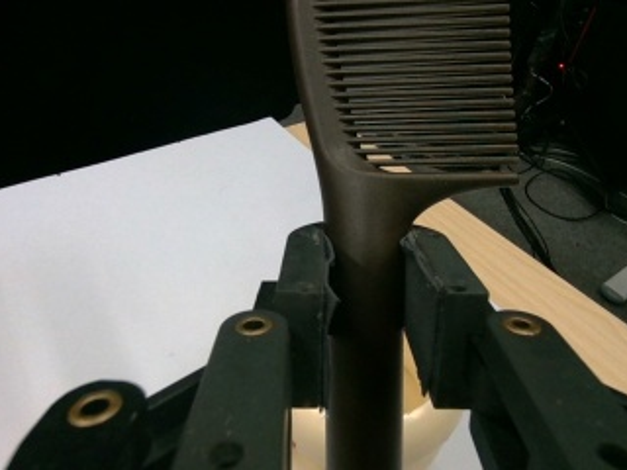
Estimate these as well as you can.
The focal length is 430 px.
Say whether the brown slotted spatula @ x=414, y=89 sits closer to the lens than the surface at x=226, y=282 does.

Yes

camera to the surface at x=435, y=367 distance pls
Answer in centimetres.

7.7 cm

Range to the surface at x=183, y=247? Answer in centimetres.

36.7 cm

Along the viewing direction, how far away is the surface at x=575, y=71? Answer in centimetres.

159.4 cm

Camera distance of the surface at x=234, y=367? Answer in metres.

0.061 m

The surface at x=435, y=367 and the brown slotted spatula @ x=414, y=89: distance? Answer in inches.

2.4 in

